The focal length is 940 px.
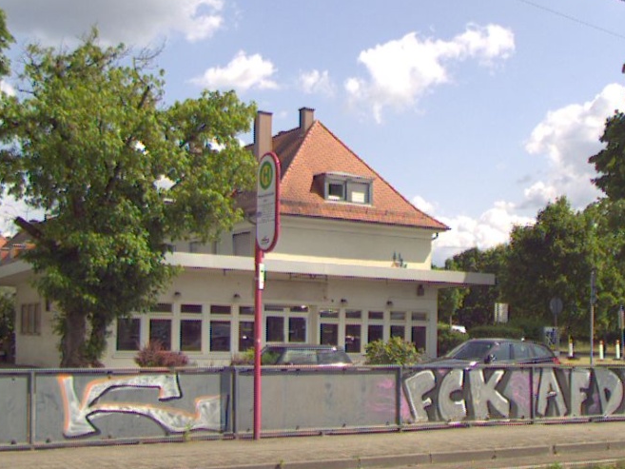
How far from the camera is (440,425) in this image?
1290cm

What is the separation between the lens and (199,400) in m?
11.5

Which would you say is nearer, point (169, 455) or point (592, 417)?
point (169, 455)

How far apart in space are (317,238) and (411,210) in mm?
5321

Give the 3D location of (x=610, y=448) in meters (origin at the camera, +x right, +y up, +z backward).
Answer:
(3.75, -2.59, -11.69)

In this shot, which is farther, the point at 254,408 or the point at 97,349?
the point at 97,349

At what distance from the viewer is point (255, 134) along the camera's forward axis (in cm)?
4773

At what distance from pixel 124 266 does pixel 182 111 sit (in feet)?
15.7

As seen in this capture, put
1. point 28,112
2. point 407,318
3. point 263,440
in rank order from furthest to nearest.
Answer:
1. point 407,318
2. point 28,112
3. point 263,440

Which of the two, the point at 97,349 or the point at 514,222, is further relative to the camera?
the point at 514,222

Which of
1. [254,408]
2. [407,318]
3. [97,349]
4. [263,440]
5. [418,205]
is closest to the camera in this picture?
[263,440]

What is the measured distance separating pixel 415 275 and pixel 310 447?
2472cm

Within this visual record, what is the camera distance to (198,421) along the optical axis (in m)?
11.5

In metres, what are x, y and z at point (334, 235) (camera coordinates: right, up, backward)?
(1.00, -0.07, -42.86)

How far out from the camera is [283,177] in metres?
42.4

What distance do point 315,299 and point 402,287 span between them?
151 inches

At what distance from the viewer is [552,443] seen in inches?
470

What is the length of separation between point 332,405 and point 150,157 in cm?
1221

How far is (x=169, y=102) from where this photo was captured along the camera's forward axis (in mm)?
26202

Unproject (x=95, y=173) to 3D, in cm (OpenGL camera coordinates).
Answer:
(-593, 157, -2573)

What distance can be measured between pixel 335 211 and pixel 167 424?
31406 mm

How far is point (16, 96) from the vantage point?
80.2 ft

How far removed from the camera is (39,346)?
33.4m
